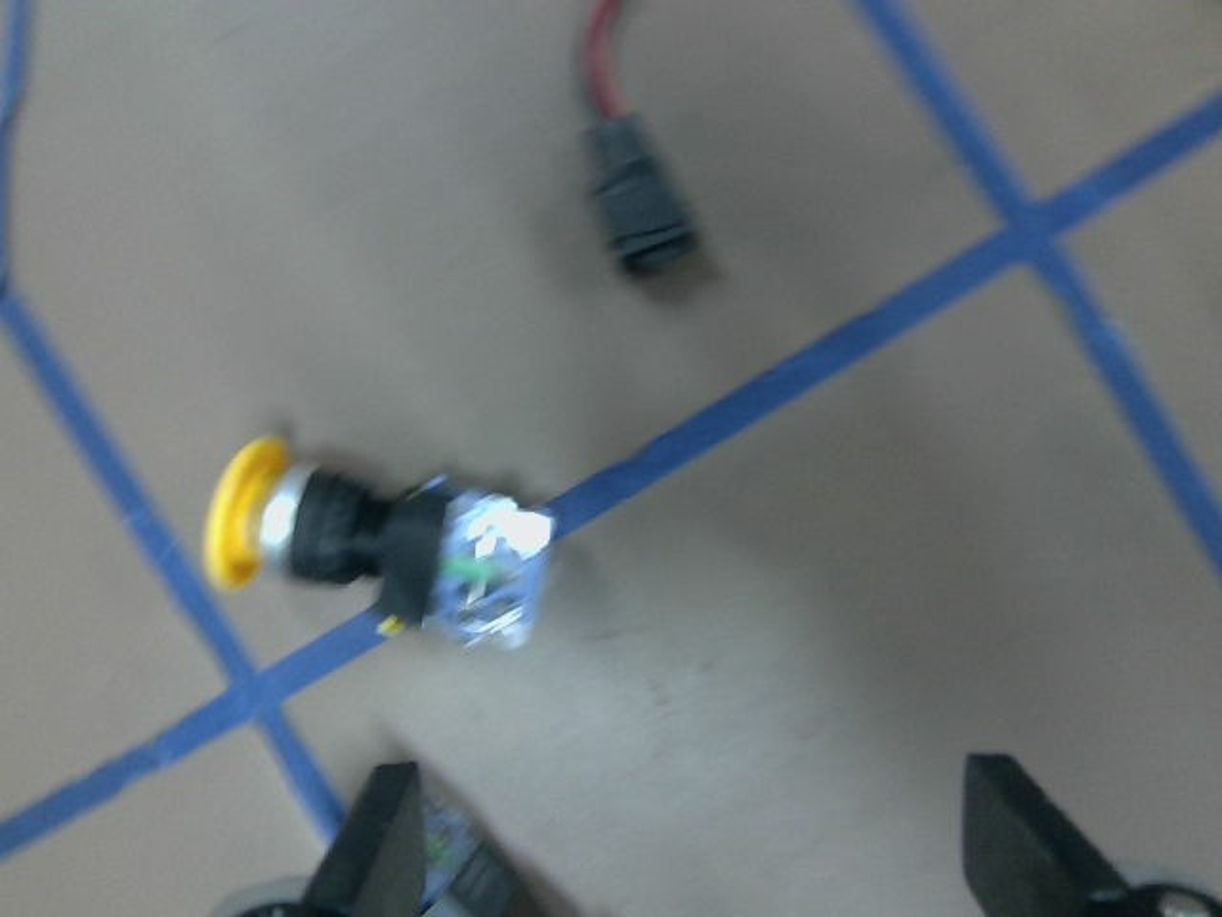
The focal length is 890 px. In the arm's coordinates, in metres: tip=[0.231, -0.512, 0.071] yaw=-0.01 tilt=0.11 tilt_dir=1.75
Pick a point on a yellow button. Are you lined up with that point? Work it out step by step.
Yellow button: at (384, 545)
Going straight down, the gripper lands at: (671, 676)
Error right in the picture ≈ -0.067 m
Error up in the picture ≈ 0.039 m
Picture right, in the arm's axes = (cos(yaw), sin(yaw)) = (cos(-0.01), sin(-0.01)) = (1.000, -0.010)
Picture up, in the arm's axes = (-sin(yaw), cos(yaw)) = (0.010, 1.000)
Move = error right × picture right + error up × picture up = -0.067 × (1.000, -0.010) + 0.039 × (0.010, 1.000) = (-0.067, 0.040) m
Goal = tip + move = (0.231, -0.512) + (-0.067, 0.040) = (0.164, -0.472) m
Distance to move = √((-0.067)² + 0.040²) = 0.078 m
Lined up (within 0.02 m)? 0.078 ≥ 0.02, so no
